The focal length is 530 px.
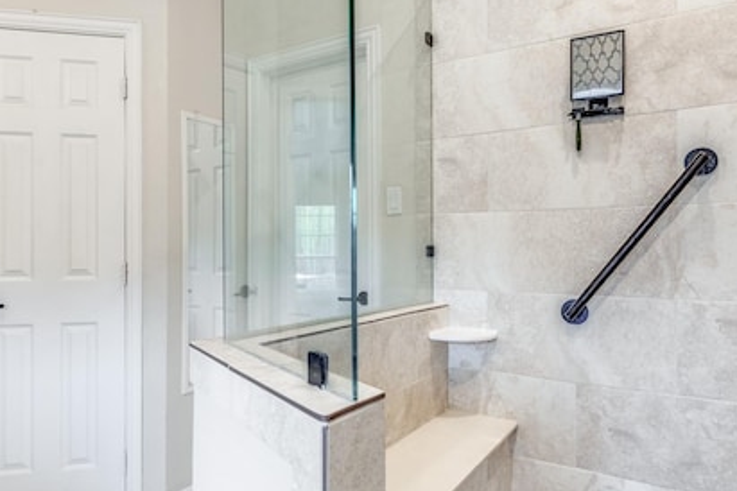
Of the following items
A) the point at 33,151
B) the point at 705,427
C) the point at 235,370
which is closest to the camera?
the point at 235,370

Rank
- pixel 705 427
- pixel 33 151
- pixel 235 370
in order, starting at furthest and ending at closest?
pixel 33 151 → pixel 705 427 → pixel 235 370

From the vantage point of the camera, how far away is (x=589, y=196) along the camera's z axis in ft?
6.30

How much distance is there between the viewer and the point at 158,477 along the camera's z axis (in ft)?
7.28

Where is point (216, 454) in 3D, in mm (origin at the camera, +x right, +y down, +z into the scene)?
(-369, 504, 1261)

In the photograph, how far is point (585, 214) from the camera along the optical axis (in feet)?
6.32

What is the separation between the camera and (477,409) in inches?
85.1

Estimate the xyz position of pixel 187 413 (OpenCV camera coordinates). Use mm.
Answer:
(-816, 752, 2341)

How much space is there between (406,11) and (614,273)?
1338 mm

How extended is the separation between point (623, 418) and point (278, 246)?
1.33 m

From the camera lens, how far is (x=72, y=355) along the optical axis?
215 cm

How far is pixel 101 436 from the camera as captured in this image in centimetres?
218

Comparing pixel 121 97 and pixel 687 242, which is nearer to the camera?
pixel 687 242

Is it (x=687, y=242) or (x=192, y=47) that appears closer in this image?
(x=687, y=242)

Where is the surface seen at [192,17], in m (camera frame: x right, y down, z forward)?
(-0.80, -1.03, 2.37)

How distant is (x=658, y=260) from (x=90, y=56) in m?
2.32

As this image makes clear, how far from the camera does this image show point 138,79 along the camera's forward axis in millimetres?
2216

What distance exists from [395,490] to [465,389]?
775 mm

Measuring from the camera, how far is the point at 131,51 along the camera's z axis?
7.27 feet

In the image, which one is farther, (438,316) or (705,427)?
(438,316)

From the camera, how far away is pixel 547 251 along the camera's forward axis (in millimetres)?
1999

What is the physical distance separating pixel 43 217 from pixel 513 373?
199 centimetres

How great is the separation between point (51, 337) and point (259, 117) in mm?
1302
